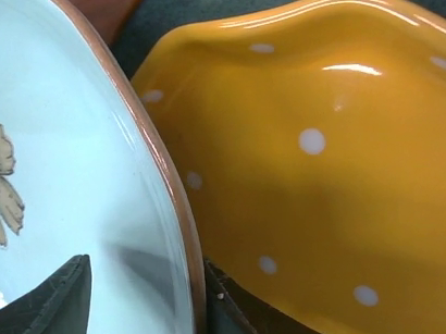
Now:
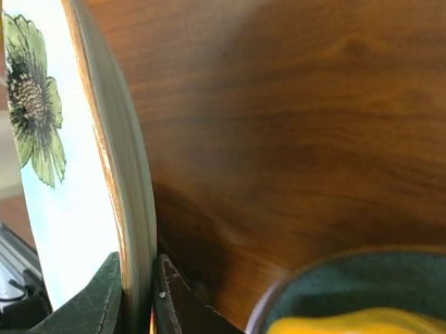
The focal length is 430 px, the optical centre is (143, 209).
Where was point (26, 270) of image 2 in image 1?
out of view
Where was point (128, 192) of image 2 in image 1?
moved
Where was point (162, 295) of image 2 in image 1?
on the gripper
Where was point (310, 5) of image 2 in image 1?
out of view
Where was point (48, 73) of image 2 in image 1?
moved
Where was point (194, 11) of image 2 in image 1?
out of view
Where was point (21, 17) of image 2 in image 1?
moved
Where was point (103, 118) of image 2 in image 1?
moved
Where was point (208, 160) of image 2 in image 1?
hidden
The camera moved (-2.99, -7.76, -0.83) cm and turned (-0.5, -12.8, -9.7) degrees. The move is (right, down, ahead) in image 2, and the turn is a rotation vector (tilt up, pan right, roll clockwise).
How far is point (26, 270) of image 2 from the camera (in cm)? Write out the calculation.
In image 1: out of view, so can't triangulate
Depth ≈ 68.3 cm
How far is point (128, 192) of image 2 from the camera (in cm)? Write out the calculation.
In image 1: it moved, so can't triangulate
Depth ≈ 12.0 cm
